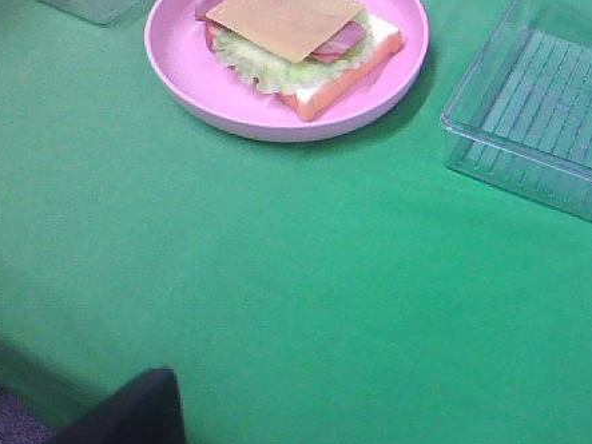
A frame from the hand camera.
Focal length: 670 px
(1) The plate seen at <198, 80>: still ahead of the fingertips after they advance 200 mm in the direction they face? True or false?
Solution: True
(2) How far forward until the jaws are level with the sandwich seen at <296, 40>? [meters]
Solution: 0.396 m
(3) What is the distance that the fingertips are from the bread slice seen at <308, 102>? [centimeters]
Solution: 36.9 cm
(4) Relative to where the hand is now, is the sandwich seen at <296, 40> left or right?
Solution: Left
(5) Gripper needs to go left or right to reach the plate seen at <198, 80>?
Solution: Left
